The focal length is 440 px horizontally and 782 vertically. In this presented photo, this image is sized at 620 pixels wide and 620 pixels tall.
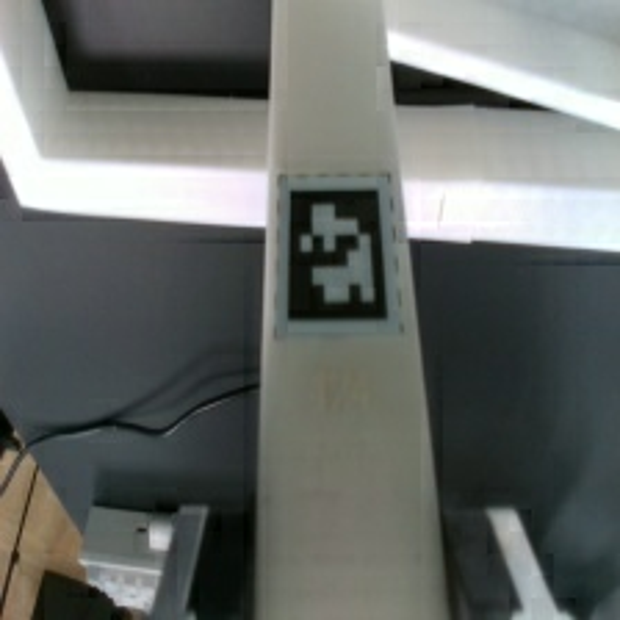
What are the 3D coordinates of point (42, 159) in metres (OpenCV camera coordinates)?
(-0.128, -0.039, 0.206)

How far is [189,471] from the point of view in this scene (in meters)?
0.406

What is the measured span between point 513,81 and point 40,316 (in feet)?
1.042

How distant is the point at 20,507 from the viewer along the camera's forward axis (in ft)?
6.801

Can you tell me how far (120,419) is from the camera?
37.5cm

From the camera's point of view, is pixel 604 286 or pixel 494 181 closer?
pixel 494 181

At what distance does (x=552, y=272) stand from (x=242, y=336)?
0.197m

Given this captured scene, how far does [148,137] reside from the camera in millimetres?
210

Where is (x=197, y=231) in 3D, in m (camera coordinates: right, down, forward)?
(-0.071, -0.025, 0.265)

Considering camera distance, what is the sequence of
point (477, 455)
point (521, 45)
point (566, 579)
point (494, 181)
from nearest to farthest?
point (521, 45), point (494, 181), point (477, 455), point (566, 579)

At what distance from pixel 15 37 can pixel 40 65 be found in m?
0.017

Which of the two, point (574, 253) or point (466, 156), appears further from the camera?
point (574, 253)

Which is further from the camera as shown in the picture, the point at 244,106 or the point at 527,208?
the point at 244,106

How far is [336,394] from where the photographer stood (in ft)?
0.250

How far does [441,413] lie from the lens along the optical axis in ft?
1.072

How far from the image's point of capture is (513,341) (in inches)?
11.18

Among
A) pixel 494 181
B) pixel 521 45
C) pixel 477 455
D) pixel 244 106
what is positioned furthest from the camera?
pixel 477 455

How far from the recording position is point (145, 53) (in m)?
0.212

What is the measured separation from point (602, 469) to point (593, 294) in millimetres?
128

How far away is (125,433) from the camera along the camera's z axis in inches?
15.11

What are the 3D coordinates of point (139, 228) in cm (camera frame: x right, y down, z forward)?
(-10.7, -2.7, 26.9)

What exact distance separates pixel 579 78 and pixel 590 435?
0.212 m

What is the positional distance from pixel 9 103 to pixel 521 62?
213 millimetres
